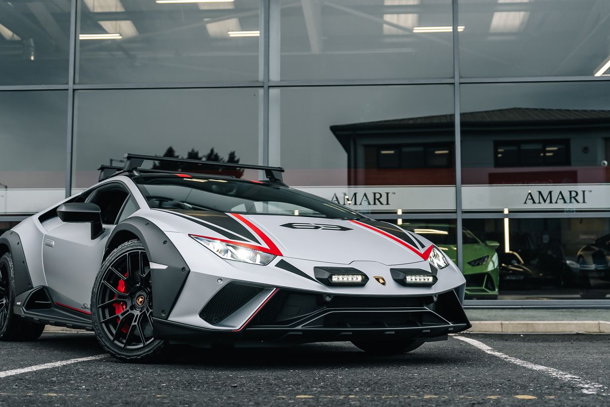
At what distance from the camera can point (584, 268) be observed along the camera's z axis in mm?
10038

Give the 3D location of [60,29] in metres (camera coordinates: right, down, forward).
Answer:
(-3.57, -2.54, 11.05)

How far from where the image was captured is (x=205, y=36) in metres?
10.9

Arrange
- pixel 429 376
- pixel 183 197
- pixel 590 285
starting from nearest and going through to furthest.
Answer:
1. pixel 429 376
2. pixel 183 197
3. pixel 590 285

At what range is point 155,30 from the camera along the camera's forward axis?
1096 centimetres

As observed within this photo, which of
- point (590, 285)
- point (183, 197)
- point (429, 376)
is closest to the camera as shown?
point (429, 376)

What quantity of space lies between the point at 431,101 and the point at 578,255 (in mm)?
2869

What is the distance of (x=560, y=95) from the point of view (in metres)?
10.3

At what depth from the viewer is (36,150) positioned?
10.7 meters

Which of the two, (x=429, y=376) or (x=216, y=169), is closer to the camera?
(x=429, y=376)

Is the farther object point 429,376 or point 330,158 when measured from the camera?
point 330,158

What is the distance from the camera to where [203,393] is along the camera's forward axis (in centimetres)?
335

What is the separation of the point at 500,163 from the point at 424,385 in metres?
7.05

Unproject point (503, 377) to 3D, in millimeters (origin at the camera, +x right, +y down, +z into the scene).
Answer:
(1027, 898, 3895)

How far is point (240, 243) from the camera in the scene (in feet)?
13.9

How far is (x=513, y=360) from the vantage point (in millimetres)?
4789

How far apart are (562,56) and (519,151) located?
1549 mm

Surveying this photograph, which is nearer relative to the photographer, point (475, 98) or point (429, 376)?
point (429, 376)

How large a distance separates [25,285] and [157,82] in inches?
215

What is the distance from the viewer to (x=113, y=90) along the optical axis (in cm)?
1083

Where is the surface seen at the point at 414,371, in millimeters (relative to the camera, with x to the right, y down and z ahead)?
(608, 931, 4202)

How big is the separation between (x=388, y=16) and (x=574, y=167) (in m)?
3.32

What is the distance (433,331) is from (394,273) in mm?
438
